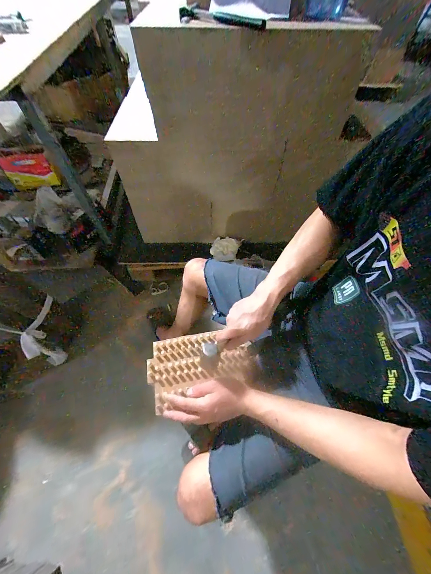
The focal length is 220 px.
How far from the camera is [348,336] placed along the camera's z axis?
0.385 meters

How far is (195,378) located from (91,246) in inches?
36.85

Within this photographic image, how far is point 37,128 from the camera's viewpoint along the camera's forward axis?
0.795 m

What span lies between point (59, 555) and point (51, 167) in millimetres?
1743

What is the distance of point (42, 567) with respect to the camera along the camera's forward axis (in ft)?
2.201

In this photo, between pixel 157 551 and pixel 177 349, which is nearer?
pixel 177 349

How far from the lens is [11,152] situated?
1.224 m

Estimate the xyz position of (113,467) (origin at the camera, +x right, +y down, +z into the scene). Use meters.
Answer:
(-0.372, 0.661, 0.811)

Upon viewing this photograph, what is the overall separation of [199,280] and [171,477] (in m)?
0.730

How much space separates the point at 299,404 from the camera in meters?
0.374

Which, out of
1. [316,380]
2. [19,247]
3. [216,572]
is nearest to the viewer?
[316,380]

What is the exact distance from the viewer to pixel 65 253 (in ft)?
3.477

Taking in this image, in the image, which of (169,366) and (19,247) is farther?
(19,247)

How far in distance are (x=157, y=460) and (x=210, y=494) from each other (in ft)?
1.744

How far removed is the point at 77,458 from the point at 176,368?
0.692 m

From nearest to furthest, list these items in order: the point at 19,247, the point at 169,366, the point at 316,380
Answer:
the point at 316,380, the point at 169,366, the point at 19,247

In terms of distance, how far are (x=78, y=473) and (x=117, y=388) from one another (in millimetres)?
298

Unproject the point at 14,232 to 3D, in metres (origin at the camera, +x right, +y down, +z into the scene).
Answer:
(-1.020, -0.275, 1.125)

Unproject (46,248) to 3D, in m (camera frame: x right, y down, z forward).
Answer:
(-0.762, -0.173, 1.002)

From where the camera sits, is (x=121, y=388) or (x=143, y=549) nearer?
(x=143, y=549)

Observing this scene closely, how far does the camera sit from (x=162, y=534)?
2.421 feet

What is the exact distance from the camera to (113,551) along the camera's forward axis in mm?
723

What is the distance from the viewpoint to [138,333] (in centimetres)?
110.6
